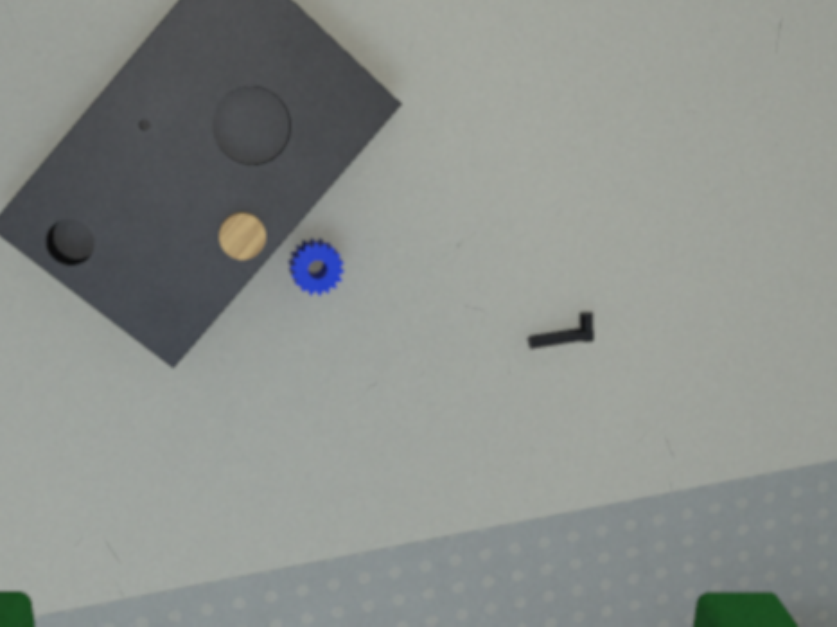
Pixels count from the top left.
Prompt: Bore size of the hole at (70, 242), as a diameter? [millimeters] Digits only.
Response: 21

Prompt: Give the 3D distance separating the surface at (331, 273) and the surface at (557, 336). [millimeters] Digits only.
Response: 131

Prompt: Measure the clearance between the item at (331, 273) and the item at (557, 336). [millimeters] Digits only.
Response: 110

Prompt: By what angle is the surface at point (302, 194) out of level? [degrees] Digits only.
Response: 0

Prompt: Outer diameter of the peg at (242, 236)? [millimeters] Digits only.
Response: 21

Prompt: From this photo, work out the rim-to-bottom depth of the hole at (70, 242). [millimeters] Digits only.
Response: 20

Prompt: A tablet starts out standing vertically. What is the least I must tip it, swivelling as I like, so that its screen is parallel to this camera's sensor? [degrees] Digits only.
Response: 71

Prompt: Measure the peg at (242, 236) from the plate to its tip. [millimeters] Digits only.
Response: 7

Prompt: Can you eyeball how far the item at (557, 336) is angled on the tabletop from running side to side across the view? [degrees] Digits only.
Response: 6

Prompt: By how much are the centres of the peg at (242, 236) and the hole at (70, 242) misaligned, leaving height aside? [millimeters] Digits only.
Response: 77

